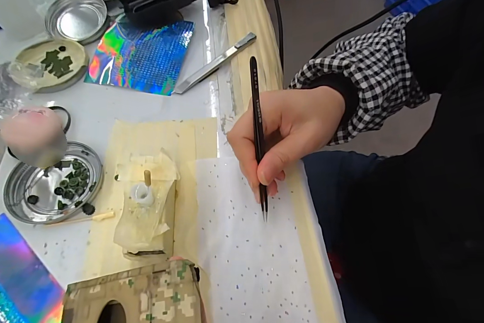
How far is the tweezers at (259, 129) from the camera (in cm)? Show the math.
Opposite edges: (253, 55), (265, 221)
Actual size across the view ≈ 13.2 cm
Size in pixels = √((265 − 253)² + (221 − 55)²) = 166 px
Focal length ≈ 250 px
Distance = focal length × actual size ÷ size in pixels = 250 × 13.2 ÷ 166 = 19.9 cm
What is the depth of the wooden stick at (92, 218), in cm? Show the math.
Opposite edges: (49, 225), (114, 211)
Actual size across the view ≈ 5.8 cm
Size in pixels = √((114 − 49)² + (225 − 211)²) = 66 px
Distance = focal length × actual size ÷ size in pixels = 250 × 5.8 ÷ 66 = 22.0 cm
